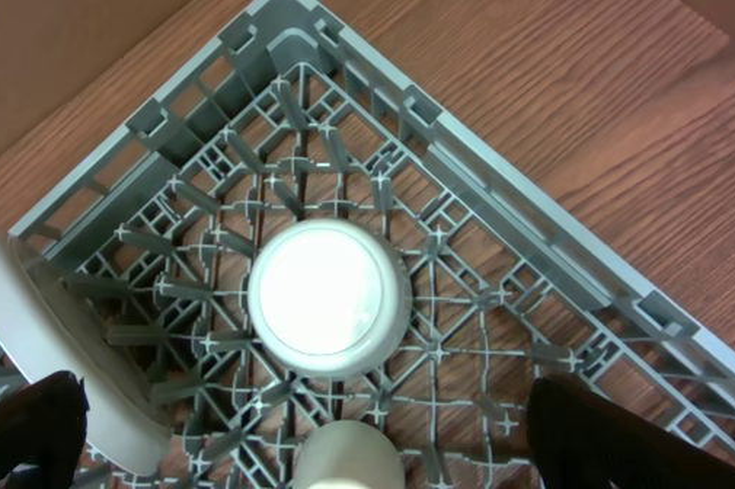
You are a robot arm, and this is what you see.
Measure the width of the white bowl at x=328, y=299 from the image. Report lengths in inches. around 4.2 in
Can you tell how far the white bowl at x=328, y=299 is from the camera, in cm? around 30.0 cm
